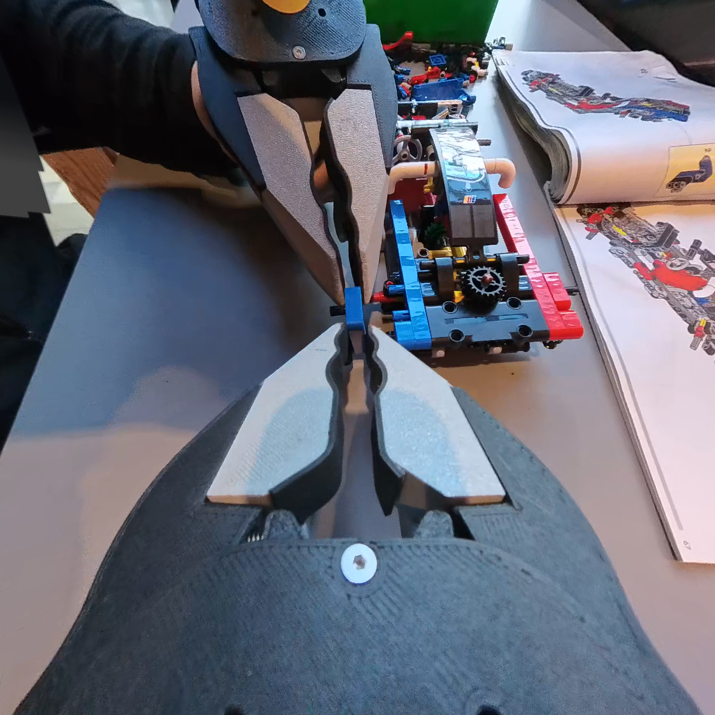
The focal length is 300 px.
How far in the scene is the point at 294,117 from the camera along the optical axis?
0.139 meters

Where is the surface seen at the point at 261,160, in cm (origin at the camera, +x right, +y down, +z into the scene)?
(-4.3, -8.9, 13.5)

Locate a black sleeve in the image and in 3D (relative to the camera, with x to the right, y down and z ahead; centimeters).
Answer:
[116,96], at (-17.0, -18.4, 21.2)

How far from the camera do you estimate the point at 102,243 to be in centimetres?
23.3

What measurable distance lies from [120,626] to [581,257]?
0.935 feet

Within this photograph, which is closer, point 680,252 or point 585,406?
point 585,406

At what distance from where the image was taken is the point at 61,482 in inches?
6.18

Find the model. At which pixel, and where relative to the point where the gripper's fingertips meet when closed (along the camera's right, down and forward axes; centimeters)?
(483,294), offset (6.1, -1.6, -0.9)

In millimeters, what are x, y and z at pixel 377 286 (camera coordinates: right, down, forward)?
(14, -49, 210)

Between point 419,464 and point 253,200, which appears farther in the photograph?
point 253,200

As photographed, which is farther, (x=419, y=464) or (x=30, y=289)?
(x=30, y=289)

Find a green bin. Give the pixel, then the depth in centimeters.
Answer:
(429, 19), 35.7 centimeters

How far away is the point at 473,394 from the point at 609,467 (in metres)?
0.077

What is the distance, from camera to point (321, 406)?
3.44 inches

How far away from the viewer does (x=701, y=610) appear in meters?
0.132

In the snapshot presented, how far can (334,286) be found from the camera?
0.484 ft

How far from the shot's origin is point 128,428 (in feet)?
0.556

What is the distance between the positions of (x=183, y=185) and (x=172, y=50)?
8.9cm

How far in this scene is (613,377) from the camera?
0.591ft

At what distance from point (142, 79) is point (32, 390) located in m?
0.215

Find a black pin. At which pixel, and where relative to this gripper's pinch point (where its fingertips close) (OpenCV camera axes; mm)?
(336, 310), offset (-11, -12, 11)
